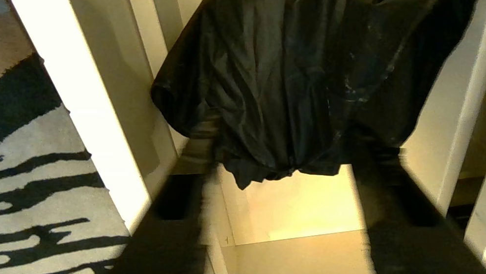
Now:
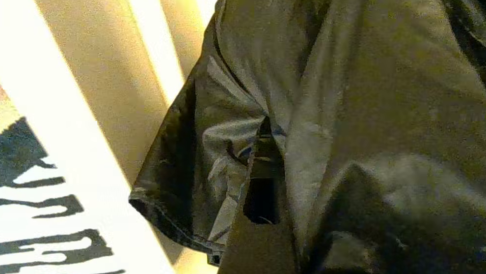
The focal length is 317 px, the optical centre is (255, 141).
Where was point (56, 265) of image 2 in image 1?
out of view
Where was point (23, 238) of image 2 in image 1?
out of view
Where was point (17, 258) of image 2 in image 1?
out of view
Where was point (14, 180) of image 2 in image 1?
out of view
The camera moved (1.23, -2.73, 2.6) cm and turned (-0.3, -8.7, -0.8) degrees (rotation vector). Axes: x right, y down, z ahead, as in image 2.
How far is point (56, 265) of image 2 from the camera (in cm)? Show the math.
Match in image 1: out of view, so can't triangulate
Depth ≈ 81.8 cm
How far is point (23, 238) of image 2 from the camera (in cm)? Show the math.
Match in image 1: out of view, so can't triangulate
Depth ≈ 74.9 cm
